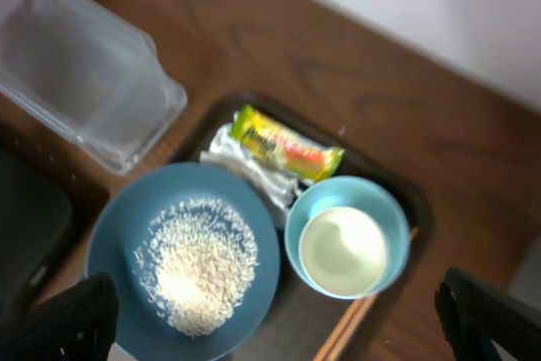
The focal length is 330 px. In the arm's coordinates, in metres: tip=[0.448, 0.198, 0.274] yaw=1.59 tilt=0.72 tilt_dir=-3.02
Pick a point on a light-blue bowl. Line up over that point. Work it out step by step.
Light-blue bowl: at (392, 221)
Spot straight below the gripper: (295, 280)
Gap right in the image ≈ 0.098 m
Gap up in the image ≈ 0.058 m
Image right, in the arm's axes = (cos(yaw), sin(yaw)) = (cos(1.59), sin(1.59)) = (-0.019, 1.000)
Image up, in the arm's axes = (-sin(yaw), cos(yaw)) = (-1.000, -0.019)
Move = gap right × image right + gap up × image up = 0.098 × (-0.019, 1.000) + 0.058 × (-1.000, -0.019) = (-0.060, 0.097) m
Target = tip + move = (0.448, 0.198) + (-0.060, 0.097) = (0.388, 0.295) m
Length of the move = √((-0.060)² + 0.097²) = 0.114 m
Lined up already (within 0.02 m)? 0.114 ≥ 0.02, so no
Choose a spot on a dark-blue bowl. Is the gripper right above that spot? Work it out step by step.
Dark-blue bowl: at (115, 233)
Spot straight below the gripper: (295, 280)
Gap right in the image ≈ -0.199 m
Gap up in the image ≈ 0.048 m
Image right, in the arm's axes = (cos(yaw), sin(yaw)) = (cos(1.59), sin(1.59)) = (-0.019, 1.000)
Image up, in the arm's axes = (-sin(yaw), cos(yaw)) = (-1.000, -0.019)
Move = gap right × image right + gap up × image up = -0.199 × (-0.019, 1.000) + 0.048 × (-1.000, -0.019) = (-0.044, -0.200) m
Target = tip + move = (0.448, 0.198) + (-0.044, -0.200) = (0.404, -0.002) m
Length of the move = √((-0.044)² + (-0.200)²) = 0.205 m
Lined up (within 0.02 m)? 0.205 ≥ 0.02, so no
